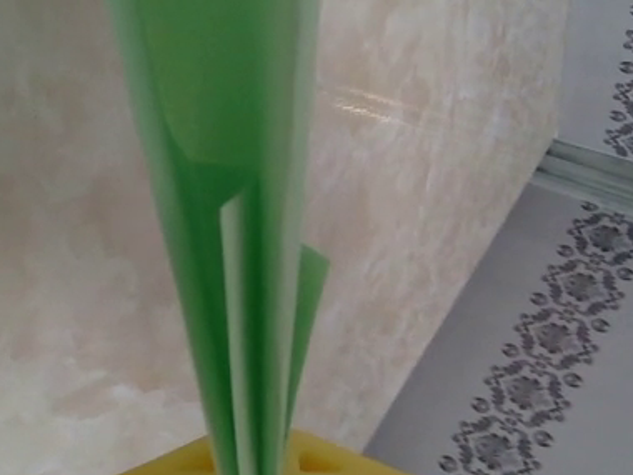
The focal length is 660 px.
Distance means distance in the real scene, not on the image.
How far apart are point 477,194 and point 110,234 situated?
35.3 centimetres

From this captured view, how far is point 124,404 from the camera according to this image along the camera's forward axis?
23.8 centimetres

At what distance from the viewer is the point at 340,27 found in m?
0.264

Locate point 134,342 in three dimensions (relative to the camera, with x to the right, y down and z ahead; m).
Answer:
(-0.065, 0.037, 0.230)

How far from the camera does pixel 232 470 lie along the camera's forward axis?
0.076 meters

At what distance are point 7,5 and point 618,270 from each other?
2.035ft

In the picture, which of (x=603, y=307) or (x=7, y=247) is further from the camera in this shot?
(x=603, y=307)

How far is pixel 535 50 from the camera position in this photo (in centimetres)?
48.7

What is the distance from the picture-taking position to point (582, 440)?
56.6cm

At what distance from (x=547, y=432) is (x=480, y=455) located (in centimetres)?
5.9

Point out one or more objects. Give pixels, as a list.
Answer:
- paper plane (225, 57)

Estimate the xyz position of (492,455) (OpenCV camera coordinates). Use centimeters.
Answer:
(14.6, 18.3, 57.0)

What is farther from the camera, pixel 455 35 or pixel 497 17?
pixel 497 17

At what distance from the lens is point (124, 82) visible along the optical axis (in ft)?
0.586

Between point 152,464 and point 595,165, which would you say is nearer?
point 152,464

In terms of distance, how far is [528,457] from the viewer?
0.565 meters

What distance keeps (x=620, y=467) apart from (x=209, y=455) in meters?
0.553

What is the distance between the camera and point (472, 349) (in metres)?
0.626
